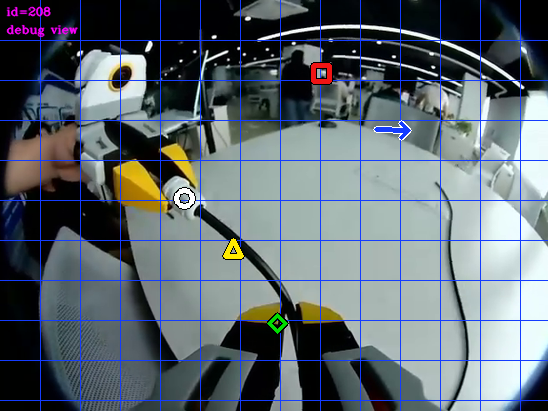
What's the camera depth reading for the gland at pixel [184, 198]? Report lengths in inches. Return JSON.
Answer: {"answer_in": 4.1}
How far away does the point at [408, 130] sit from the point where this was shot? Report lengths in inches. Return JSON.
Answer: {"answer_in": 30.3}
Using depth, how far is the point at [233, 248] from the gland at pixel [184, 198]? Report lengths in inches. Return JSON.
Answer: {"answer_in": 8.2}
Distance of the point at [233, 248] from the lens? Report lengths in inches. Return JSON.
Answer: {"answer_in": 11.8}
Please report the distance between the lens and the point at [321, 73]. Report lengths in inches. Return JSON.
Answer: {"answer_in": 162.6}
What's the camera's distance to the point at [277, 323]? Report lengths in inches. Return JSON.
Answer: {"answer_in": 2.9}
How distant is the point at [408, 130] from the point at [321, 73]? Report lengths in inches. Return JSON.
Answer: {"answer_in": 187.6}
